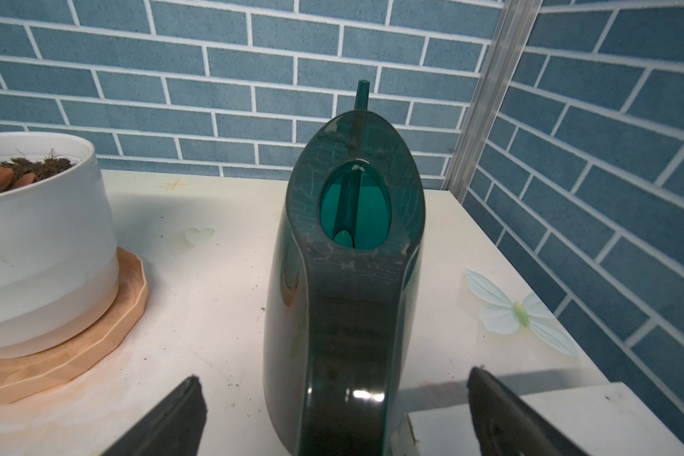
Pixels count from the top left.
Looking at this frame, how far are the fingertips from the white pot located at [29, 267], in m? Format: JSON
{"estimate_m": 0.197}

